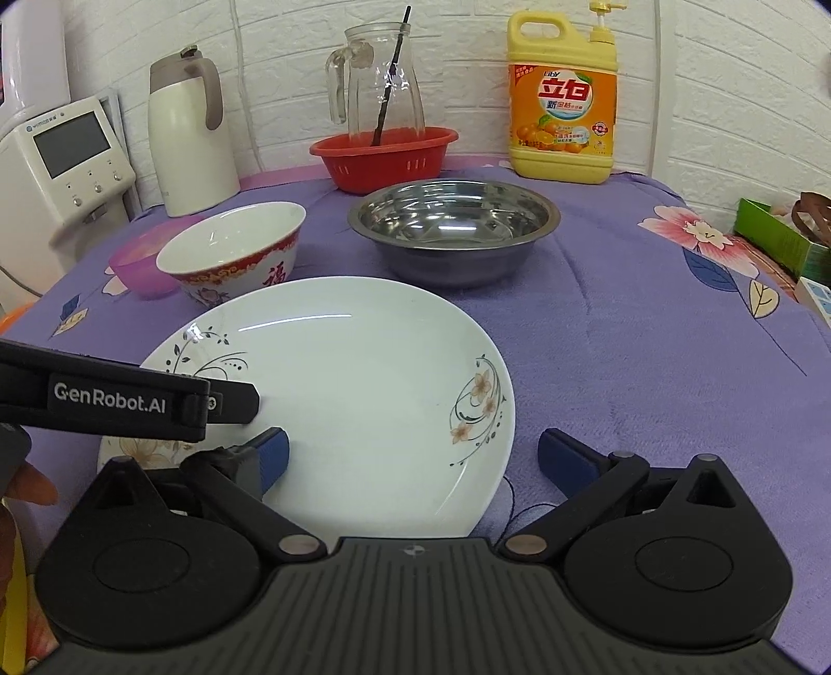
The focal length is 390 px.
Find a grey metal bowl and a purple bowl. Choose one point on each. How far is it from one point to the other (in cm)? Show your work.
Grey metal bowl: pixel (440, 233), depth ≈ 28.8 cm
Purple bowl: pixel (143, 263), depth ≈ 24.9 cm
Difference in the image plane ≈ 23.8 cm
Depth difference = 28.8 - 24.9 = 3.9 cm
Total distance = √(difference in the image plane² + depth difference²) = √(23.8² + 3.9²) = 24.1 cm
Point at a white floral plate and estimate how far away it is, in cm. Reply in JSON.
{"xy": [390, 392], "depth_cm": 17.5}
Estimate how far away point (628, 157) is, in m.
0.521
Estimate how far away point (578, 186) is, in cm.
43.9
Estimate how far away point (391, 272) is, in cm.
27.7
